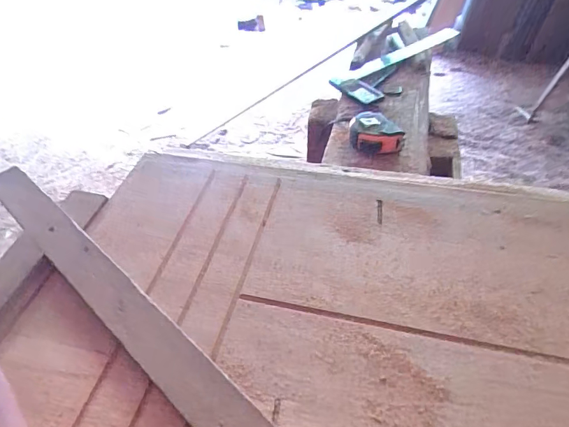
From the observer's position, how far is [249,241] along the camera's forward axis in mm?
505

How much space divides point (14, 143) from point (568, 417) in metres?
1.992

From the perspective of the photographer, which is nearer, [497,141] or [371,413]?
[371,413]

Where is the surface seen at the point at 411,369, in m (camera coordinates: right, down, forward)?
(0.115, 0.142, 0.389)

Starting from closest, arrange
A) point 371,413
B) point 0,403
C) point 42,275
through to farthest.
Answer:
point 0,403 < point 371,413 < point 42,275

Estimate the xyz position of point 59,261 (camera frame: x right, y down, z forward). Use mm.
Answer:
(-253, 54, 464)

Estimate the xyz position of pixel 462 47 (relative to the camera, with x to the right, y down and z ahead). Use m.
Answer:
(0.697, -0.654, 1.697)

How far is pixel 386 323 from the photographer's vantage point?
0.426 metres

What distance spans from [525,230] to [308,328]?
10.81 inches

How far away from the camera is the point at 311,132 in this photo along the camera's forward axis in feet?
2.576

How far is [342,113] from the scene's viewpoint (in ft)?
2.376

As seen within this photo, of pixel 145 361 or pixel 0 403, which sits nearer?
pixel 0 403

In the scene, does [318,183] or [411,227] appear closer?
[411,227]

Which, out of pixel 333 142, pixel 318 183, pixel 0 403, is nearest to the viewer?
pixel 0 403

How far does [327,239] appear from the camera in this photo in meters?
0.499

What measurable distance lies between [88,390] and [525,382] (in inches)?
15.49

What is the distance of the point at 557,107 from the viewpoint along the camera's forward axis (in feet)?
5.009

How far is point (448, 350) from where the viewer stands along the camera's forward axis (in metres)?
0.402

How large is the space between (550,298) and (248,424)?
31.8 centimetres

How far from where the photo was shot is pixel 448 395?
37.3 centimetres

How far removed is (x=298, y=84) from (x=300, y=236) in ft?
3.839

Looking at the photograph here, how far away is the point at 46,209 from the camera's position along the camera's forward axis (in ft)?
1.696

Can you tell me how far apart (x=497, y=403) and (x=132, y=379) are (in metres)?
0.321
